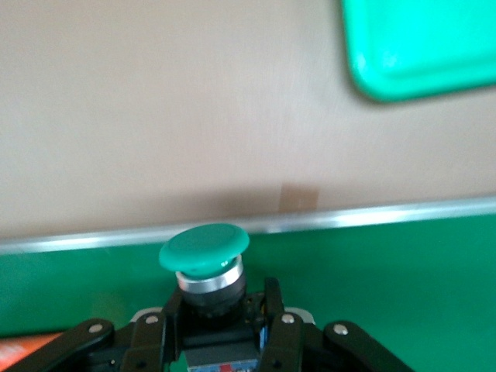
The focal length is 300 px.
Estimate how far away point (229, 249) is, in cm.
12.7
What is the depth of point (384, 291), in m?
0.19
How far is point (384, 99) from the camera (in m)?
0.20
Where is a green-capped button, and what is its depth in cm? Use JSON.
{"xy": [200, 252], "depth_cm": 12.4}
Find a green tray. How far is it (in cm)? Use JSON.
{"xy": [414, 48], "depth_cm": 21.2}
